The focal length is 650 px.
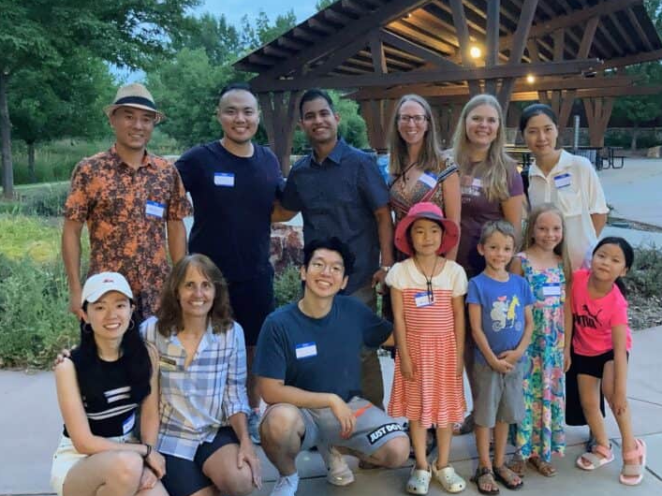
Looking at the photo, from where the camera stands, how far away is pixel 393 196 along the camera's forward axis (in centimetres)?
325

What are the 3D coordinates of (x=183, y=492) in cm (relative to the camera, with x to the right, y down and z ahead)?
(-58, 97, 259)

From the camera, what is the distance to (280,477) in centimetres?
286

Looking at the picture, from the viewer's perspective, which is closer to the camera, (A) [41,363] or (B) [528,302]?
(B) [528,302]

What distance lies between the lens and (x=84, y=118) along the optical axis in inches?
865

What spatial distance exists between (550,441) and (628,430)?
0.38 m

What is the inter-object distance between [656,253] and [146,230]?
569 centimetres

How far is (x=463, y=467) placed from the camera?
3.12m

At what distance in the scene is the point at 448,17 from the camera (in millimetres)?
13771

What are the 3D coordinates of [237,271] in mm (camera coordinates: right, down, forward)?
(-475, 124, 3376)

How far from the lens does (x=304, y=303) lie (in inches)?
115

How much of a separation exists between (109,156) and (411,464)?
2079 millimetres

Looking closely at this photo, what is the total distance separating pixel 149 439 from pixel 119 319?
52cm

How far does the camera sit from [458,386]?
2.91 meters

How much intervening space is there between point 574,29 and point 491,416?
1589 cm

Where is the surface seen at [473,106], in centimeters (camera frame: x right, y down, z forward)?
(68, -68, 308)

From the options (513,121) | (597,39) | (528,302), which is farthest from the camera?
(513,121)

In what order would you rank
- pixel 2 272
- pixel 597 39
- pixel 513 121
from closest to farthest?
pixel 2 272 < pixel 597 39 < pixel 513 121

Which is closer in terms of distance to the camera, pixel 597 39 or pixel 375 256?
pixel 375 256

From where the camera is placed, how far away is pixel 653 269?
6.38 m

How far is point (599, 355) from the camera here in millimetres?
3045

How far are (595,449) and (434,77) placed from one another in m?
8.57

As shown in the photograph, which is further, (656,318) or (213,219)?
(656,318)
